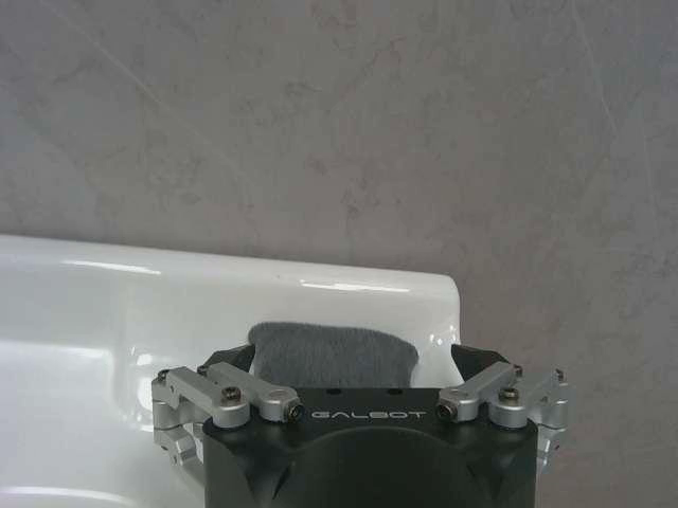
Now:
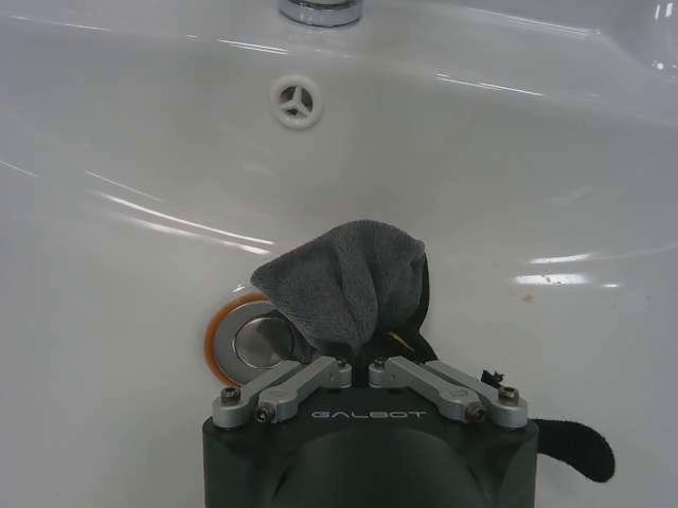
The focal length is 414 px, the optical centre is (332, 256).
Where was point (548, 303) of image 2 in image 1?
out of view
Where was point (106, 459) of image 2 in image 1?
out of view
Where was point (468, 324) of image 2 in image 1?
out of view
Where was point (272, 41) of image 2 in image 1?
out of view
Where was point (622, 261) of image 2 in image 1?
out of view
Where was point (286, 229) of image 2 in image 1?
out of view
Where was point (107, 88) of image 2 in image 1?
out of view
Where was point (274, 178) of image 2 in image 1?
out of view
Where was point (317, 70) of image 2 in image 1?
out of view
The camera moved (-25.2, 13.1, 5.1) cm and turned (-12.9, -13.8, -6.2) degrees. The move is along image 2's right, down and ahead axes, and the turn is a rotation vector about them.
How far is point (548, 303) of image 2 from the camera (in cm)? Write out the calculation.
In image 1: out of view, so can't triangulate
Depth ≈ 22.7 cm
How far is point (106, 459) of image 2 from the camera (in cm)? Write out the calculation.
In image 1: out of view, so can't triangulate
Depth ≈ 20.3 cm
